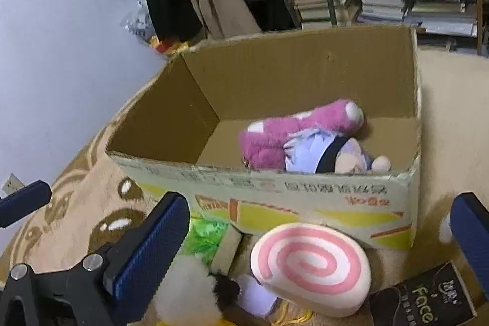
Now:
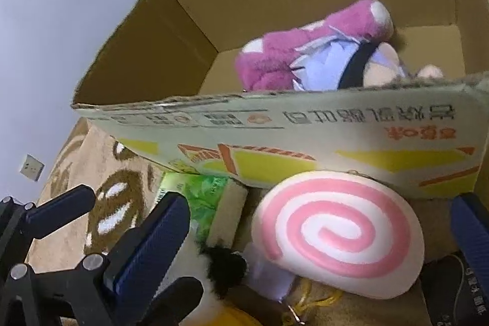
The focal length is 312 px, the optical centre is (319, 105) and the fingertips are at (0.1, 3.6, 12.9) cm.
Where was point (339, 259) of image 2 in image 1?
[312, 282]
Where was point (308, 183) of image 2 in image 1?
[293, 230]
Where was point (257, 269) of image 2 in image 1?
[247, 293]
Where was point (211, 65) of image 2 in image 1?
[213, 131]
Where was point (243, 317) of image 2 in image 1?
out of view
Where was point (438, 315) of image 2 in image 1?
out of view
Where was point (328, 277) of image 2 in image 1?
[303, 293]
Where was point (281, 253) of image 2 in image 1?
[272, 275]
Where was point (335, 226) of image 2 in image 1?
[310, 259]
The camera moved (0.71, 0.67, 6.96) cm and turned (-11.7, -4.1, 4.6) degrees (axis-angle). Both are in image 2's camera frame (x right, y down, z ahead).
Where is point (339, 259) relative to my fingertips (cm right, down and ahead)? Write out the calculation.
In image 1: (312, 282)
Lens distortion: too large to triangulate
Depth by eye ≈ 12.0 cm
Right of the camera ≈ 0.8 cm
Down from the camera ≈ 6.5 cm
From the fingertips = (right, down, depth) − fingertips = (0.8, 6.5, 12.0) − (0.1, 3.6, 12.9) = (0.7, 2.9, -0.9) cm
Would closing now pinch that exact spot? no
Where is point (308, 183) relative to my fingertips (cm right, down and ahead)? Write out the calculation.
In image 1: (293, 230)
Lens distortion: too large to triangulate
Depth by eye ≈ 14.0 cm
Right of the camera = (x − centre x) × depth / focal length = (308 − 319) × 14.0 / 312 = -0.5 cm
Down from the camera = (y − centre y) × depth / focal length = (183 − 105) × 14.0 / 312 = 3.5 cm
From the fingertips = (right, down, depth) − fingertips = (-0.5, 3.5, 14.0) − (0.1, 3.6, 12.9) = (-0.6, -0.1, 1.1) cm
Would closing now pinch that exact spot? maybe
